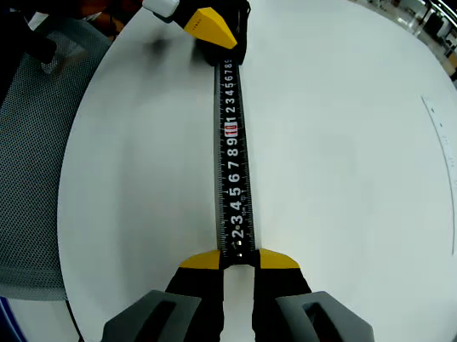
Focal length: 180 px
**Question:** What's the depth of the tape measure at <235, 213> in this frame?
**Answer:** 11.2 cm.

**Question:** In this image, is the tape measure at <235, 213> narrower than 0.9 cm? Yes or no?
**Answer:** No.

